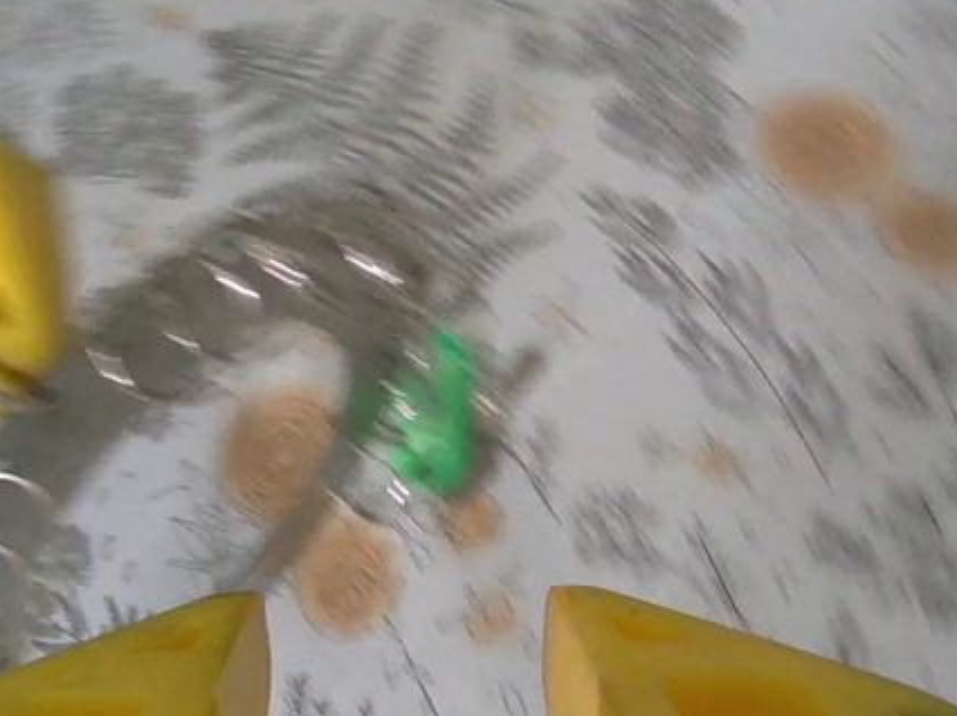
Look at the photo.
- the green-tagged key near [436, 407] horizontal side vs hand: Right.
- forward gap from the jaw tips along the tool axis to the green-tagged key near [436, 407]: 14.6 centimetres.
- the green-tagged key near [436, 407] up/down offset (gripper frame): Down 6.4 centimetres.
